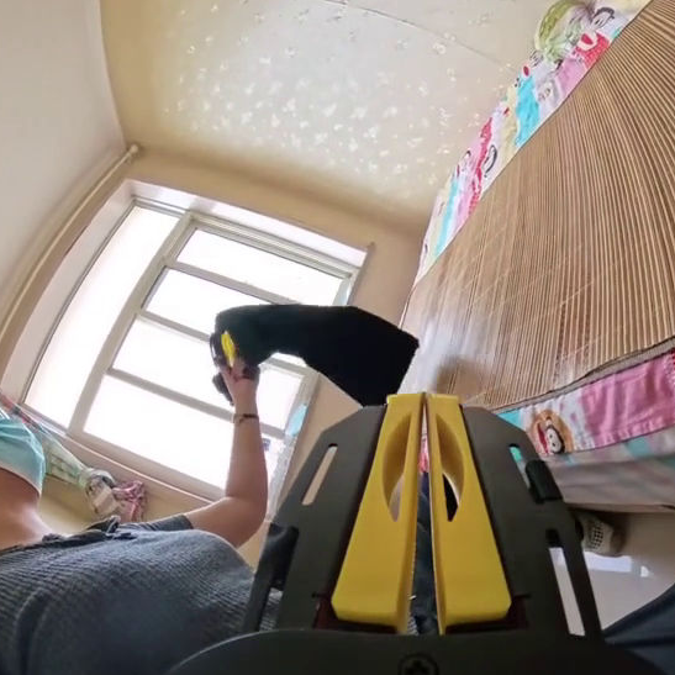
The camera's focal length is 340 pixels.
Quick one: depth of the surface at [196, 268] (centimetres)?
=> 207.5 centimeters.
Looking at this photo, what's the depth of the surface at [674, 269] (centimetres)?
=> 18.7 centimeters.
So how far away from us is the surface at [344, 509] in this picture (centimetres)?
=> 7.3 centimeters.
By what amount is the surface at [180, 331] deeper than the surface at [358, 539] (centimetres)?
=> 182.3 centimeters.
